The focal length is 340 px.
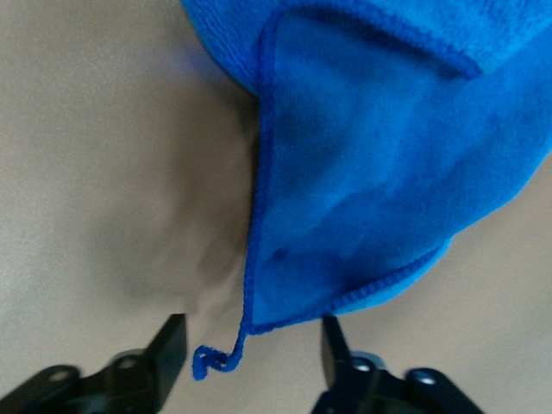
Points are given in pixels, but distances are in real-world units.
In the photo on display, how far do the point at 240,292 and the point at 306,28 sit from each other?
0.400 ft

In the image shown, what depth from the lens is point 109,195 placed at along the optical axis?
0.133m

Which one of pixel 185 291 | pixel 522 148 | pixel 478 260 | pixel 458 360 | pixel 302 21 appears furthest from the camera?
pixel 458 360

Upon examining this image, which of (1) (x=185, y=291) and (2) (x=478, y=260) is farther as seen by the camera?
(2) (x=478, y=260)

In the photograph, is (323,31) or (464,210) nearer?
(323,31)

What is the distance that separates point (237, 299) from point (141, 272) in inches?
1.93

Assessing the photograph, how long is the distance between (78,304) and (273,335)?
10.1 cm

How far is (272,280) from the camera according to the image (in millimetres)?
158

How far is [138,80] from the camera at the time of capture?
0.116 m

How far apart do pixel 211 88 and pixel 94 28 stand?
4.1 cm

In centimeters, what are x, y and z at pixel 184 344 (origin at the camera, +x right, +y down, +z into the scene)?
(-4.3, 6.3, 15.3)

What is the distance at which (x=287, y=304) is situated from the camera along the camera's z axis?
15.7 centimetres

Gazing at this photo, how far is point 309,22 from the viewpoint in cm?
10.8

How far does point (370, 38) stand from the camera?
0.110 metres

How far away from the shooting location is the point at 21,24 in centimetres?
10.3

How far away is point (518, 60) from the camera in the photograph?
0.126m

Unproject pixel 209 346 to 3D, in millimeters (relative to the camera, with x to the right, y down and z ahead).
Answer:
(-38, 76, 183)

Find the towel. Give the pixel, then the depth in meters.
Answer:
[379, 165], 0.136 meters
